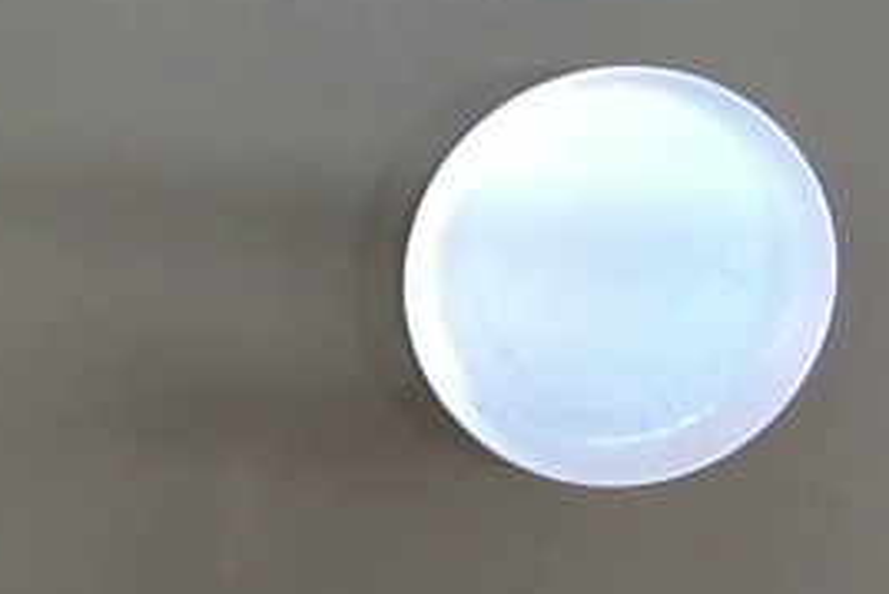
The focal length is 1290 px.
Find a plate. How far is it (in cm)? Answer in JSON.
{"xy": [621, 260], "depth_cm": 56.2}
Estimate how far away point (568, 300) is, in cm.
56.7
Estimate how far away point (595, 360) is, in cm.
57.2
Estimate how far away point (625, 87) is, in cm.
54.2
